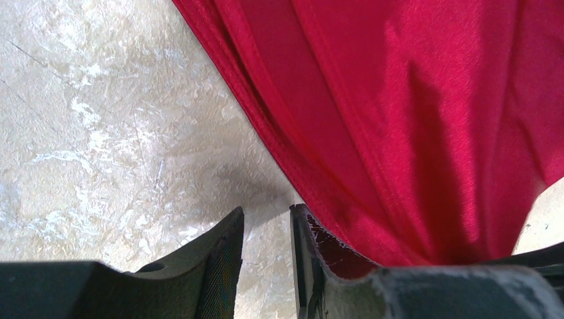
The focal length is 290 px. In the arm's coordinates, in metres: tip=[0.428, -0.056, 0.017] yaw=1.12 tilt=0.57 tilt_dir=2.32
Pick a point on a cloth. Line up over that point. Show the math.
Cloth: at (398, 93)
Where the gripper would land: (269, 205)
Offset right in the image ≈ 0.068 m
Offset up in the image ≈ 0.059 m
Image right, in the arm's axes = (cos(yaw), sin(yaw)) = (cos(1.12), sin(1.12)) = (0.436, 0.900)
Image up, in the arm's axes = (-sin(yaw), cos(yaw)) = (-0.900, 0.436)
Move = offset right * image right + offset up * image up = 0.068 * (0.436, 0.900) + 0.059 * (-0.900, 0.436) = (-0.023, 0.087) m
Target = tip + move = (0.428, -0.056) + (-0.023, 0.087) = (0.405, 0.031) m
Length of the move = sqrt((-0.023)^2 + 0.087^2) = 0.090 m
Already lined up (within 0.02 m)? 0.090 >= 0.02, so no
